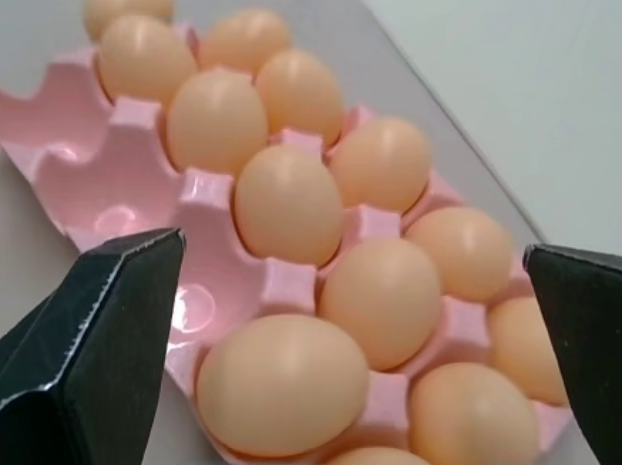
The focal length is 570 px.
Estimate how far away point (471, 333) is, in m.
0.195
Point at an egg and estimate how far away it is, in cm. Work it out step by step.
Position in the image: (283, 383)
Endpoints: (197, 386), (367, 386)
Span in pixels = 367 − 197 = 170 px
Real span ≈ 4.9 cm
Depth = focal length × real span / span in pixels = 570 × 4.9 / 170 = 16.4 cm
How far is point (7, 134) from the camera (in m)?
0.217
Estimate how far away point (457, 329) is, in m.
0.194
